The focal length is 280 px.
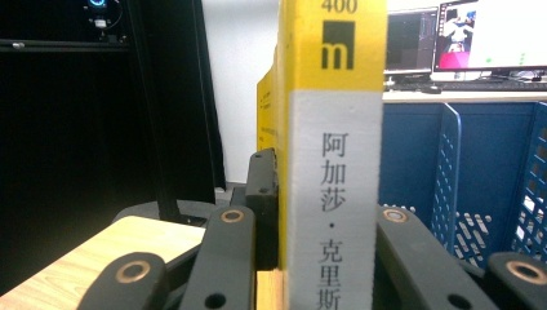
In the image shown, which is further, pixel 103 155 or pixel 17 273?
pixel 103 155

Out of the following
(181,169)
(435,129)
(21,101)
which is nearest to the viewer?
(435,129)

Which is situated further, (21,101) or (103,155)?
(103,155)

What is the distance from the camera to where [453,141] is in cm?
25.9

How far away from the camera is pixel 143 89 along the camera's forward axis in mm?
1460

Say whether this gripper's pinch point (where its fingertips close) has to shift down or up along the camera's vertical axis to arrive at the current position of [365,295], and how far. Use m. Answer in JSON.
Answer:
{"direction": "down", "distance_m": 0.021}

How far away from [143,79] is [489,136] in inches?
59.10

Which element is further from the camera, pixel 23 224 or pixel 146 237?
pixel 23 224

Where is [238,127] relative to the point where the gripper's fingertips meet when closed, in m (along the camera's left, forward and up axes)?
(0.258, 1.897, 0.202)

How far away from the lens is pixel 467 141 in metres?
0.317

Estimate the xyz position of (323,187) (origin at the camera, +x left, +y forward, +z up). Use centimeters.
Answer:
(-0.9, 5.0, -0.6)

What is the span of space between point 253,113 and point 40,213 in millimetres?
1252

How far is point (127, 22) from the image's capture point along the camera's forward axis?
1358 mm

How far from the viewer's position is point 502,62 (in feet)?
4.850

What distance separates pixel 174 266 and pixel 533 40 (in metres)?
1.957

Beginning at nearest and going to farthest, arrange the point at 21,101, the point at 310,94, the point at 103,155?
the point at 310,94
the point at 21,101
the point at 103,155

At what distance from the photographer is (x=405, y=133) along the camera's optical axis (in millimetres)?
335

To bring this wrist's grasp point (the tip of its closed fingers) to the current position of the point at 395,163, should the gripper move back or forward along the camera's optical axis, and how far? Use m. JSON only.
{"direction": "forward", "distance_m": 0.238}

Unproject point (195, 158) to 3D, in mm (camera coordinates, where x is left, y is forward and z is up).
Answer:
(432, 1566, -20)

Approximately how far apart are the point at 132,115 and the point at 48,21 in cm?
54.6

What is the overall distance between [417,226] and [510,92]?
5.840ft

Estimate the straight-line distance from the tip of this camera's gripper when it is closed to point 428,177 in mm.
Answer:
293

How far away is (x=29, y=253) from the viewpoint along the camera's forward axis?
1.147 m

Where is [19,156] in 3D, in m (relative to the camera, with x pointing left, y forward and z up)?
(0.990, 1.090, -0.009)

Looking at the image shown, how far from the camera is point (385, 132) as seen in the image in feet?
1.125

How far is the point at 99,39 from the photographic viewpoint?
1312 mm

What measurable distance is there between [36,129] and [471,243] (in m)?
1.466
